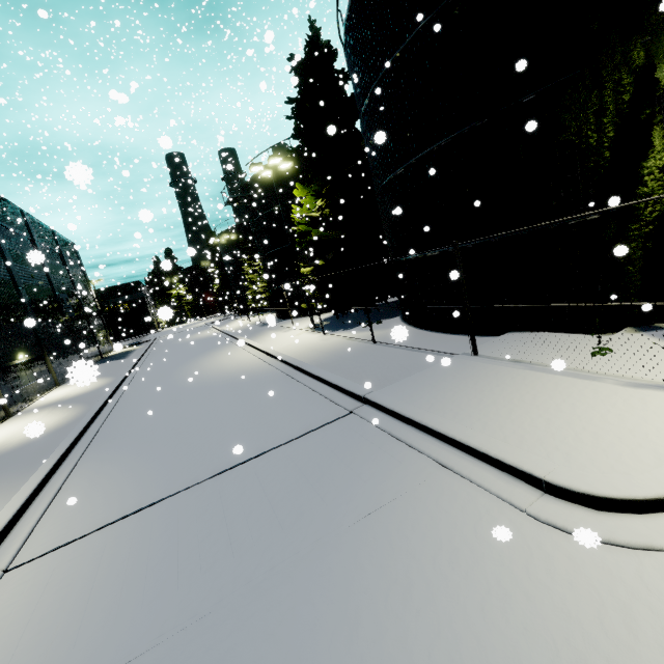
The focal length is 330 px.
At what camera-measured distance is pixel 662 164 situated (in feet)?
22.5

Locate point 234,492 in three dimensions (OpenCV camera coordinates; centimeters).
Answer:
(-172, 284, 589)

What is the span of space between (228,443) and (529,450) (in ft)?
20.5

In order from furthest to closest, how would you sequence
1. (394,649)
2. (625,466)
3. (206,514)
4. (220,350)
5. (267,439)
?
(220,350)
(267,439)
(206,514)
(625,466)
(394,649)

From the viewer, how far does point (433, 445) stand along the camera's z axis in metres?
5.61

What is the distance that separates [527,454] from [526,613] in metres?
1.98

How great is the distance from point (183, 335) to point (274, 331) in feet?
78.6

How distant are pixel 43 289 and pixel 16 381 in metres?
12.4

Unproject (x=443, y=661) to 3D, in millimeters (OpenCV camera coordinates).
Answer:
(923, 2725, 2746)

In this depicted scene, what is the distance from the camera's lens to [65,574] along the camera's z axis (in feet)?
16.2

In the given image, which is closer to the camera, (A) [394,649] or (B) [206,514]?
(A) [394,649]

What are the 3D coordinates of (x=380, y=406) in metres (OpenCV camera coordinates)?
(1.07, 1.64, 7.34)

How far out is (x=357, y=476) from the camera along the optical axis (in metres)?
5.43

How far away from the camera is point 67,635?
3.90 meters

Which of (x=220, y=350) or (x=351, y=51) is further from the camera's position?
(x=220, y=350)

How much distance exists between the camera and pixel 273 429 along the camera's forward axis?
26.5 ft

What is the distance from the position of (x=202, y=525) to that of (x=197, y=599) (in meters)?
1.36

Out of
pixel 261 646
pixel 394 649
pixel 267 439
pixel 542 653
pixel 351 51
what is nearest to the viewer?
pixel 542 653

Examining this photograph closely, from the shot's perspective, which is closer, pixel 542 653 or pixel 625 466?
pixel 542 653

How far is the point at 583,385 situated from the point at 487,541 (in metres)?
3.78

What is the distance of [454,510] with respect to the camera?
4238 millimetres

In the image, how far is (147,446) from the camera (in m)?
9.04

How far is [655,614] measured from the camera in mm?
2701
